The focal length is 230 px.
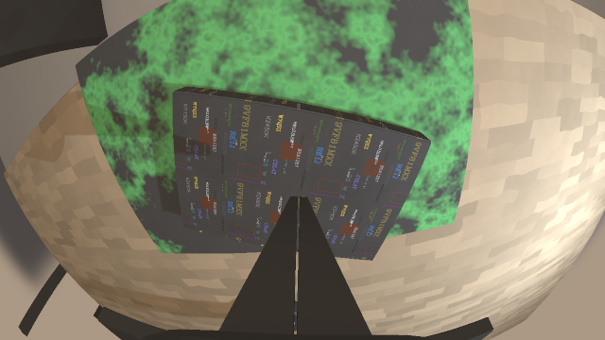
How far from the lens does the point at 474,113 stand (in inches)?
6.03

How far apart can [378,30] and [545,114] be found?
210 millimetres

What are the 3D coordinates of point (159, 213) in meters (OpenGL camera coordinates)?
(-0.156, -0.048, -0.216)

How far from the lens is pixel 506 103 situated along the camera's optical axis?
14.5 centimetres

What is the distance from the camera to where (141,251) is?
25.6 cm

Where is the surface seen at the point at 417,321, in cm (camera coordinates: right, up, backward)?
(21.5, -28.5, -33.2)

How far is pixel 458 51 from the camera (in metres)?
0.130

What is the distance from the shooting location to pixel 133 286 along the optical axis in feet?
1.043

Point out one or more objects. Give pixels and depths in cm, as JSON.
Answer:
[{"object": "book", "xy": [286, 158], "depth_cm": 15.7}]

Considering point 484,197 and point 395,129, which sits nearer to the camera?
point 395,129

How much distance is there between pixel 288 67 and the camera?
14.6 cm

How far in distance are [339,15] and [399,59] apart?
5.1 centimetres

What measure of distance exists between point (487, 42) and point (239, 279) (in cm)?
35.9

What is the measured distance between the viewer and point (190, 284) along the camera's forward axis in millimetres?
283

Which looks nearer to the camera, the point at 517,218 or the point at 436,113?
the point at 436,113

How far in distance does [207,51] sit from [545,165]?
37.4 cm

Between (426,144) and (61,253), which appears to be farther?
(61,253)

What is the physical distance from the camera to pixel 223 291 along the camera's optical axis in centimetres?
28.2
